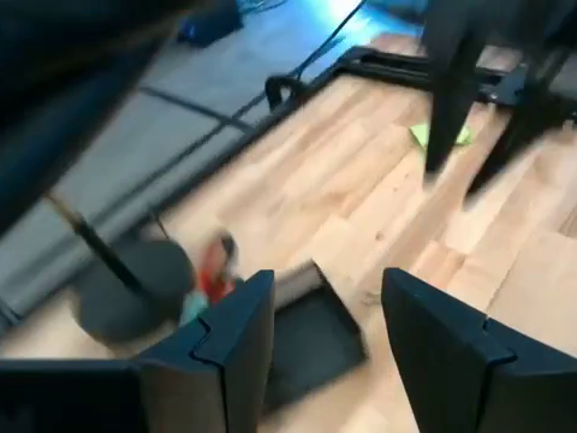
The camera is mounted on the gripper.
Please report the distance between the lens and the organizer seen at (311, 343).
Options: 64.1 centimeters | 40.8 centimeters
40.8 centimeters
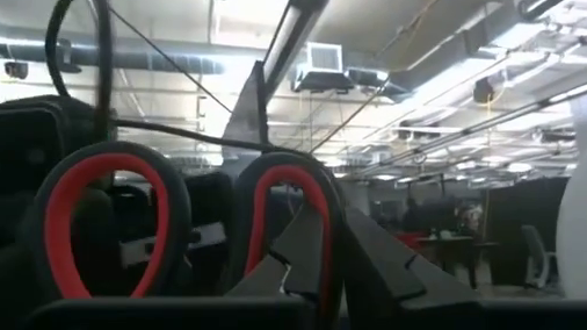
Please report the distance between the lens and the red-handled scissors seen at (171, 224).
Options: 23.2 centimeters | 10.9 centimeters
10.9 centimeters
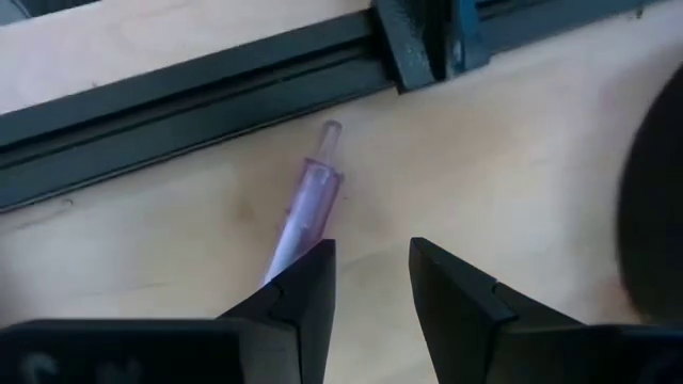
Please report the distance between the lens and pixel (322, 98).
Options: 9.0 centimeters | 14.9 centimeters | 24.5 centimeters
9.0 centimeters
